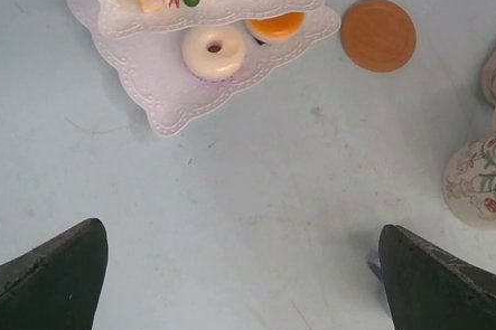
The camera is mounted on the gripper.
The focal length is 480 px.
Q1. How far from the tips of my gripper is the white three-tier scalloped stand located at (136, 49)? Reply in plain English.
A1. Straight-line range from the fingertips to the white three-tier scalloped stand: 16.7 inches.

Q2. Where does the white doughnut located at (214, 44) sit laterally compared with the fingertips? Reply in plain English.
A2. In the left-right direction, the white doughnut located at (214, 44) is displaced from the claw by 1.2 inches to the left.

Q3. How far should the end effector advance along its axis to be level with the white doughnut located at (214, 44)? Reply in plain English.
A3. The along-axis distance from the fingertips to the white doughnut located at (214, 44) works out to 14.2 inches.

